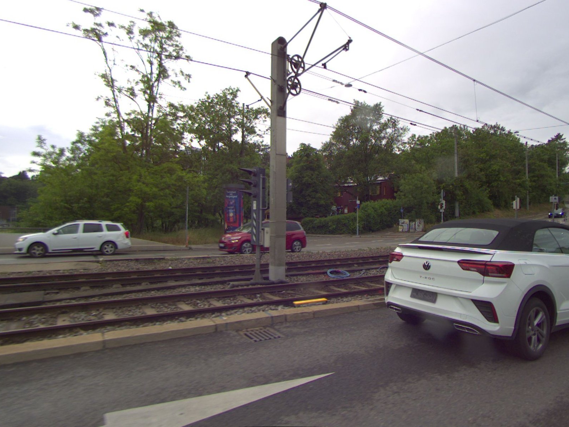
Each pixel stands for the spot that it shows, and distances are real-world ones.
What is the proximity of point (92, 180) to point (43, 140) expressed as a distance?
14.5 feet

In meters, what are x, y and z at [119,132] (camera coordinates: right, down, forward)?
(-10.24, -4.81, 21.69)

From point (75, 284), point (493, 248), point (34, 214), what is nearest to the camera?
point (493, 248)

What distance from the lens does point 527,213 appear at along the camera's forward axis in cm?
5906

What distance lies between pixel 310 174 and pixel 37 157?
108 ft

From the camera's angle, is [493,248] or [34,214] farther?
[34,214]

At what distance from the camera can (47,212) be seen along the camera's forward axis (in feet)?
62.6

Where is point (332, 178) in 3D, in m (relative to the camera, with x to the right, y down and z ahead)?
(7.12, -5.06, 52.02)

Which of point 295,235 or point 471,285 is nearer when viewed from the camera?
point 471,285

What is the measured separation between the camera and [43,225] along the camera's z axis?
18574mm

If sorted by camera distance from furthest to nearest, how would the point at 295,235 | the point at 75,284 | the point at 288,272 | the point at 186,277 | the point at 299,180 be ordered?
the point at 299,180, the point at 295,235, the point at 288,272, the point at 186,277, the point at 75,284

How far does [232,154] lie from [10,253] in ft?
69.2

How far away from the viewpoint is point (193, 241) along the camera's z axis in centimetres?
2325

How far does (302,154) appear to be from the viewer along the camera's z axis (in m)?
46.3

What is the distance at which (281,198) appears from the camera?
973 centimetres

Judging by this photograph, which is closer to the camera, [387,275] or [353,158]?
[387,275]

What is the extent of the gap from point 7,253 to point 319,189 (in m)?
34.1

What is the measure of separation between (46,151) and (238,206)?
12.3 m

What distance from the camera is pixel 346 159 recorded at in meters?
47.4

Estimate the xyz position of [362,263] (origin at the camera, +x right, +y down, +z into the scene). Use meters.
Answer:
(0.86, 0.53, 3.85)

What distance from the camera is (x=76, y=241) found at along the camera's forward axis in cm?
1513

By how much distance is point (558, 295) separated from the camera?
411cm

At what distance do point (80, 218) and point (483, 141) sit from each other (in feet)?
175
